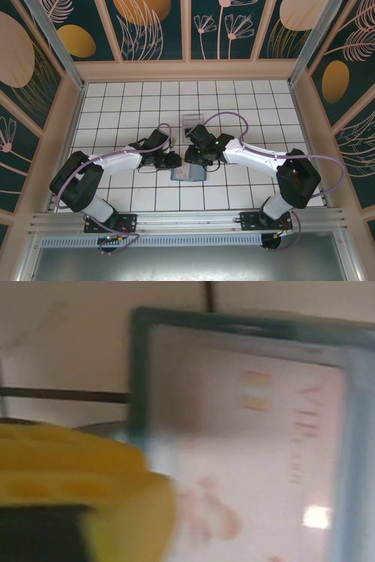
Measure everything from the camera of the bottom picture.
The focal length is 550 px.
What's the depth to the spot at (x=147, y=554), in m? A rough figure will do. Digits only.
0.13

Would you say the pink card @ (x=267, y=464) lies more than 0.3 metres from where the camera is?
no

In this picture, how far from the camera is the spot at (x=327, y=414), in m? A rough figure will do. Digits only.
0.15

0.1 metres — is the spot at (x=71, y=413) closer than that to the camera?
no

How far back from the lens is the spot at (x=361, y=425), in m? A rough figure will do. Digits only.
0.15

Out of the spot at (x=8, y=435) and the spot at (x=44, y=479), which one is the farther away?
spot at (x=8, y=435)

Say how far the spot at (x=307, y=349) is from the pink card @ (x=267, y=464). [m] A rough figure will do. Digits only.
0.04

